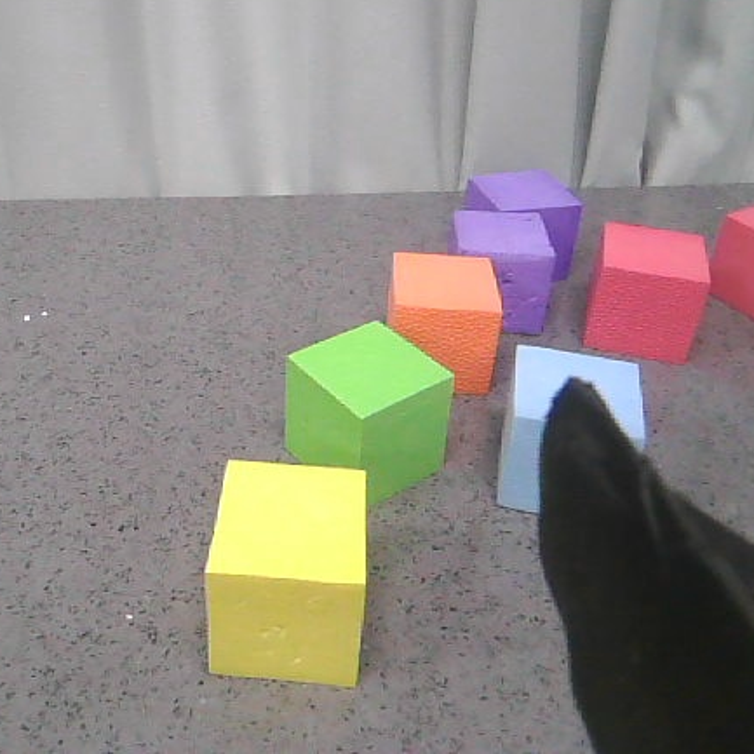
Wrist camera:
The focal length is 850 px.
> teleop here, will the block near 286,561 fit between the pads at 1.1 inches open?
no
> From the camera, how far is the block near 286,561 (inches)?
I'd say 12.7 inches.
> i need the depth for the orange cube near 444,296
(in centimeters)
I'd estimate 48.6 centimeters.
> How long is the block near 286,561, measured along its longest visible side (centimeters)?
8.4 centimeters.
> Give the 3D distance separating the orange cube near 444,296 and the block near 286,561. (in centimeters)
roughly 21.3 centimeters
